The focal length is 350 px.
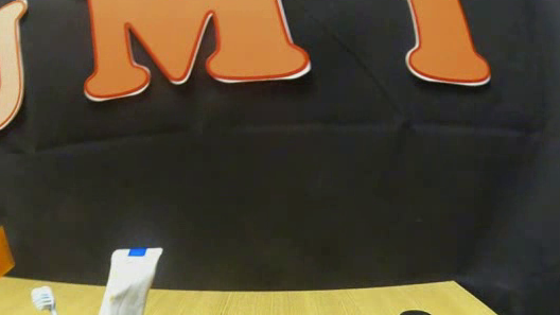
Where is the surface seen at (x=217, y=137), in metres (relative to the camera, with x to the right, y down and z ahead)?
(-0.091, -0.035, 0.507)

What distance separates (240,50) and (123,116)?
0.716ft

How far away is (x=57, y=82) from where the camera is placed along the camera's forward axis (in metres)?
0.488

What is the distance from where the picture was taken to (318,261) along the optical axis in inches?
20.87

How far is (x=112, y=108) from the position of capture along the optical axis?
0.499 meters

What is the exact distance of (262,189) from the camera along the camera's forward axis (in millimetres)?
517

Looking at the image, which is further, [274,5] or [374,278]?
[374,278]

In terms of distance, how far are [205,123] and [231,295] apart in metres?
0.317

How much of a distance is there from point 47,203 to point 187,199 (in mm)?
284

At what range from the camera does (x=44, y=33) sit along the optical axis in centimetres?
47.0

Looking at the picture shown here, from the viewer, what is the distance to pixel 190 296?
1.646ft

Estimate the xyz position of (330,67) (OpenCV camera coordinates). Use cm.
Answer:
(8.1, -15.0, 48.4)

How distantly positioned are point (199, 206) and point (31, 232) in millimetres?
373

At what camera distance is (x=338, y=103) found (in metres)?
0.493

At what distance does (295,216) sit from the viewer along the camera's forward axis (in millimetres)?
522

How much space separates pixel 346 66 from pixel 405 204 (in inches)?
9.67

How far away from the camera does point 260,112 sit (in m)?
0.499

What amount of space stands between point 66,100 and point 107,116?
8.9 cm

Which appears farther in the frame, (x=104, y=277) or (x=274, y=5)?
(x=104, y=277)

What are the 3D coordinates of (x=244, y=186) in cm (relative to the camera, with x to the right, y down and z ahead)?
(-5.4, 4.9, 51.7)
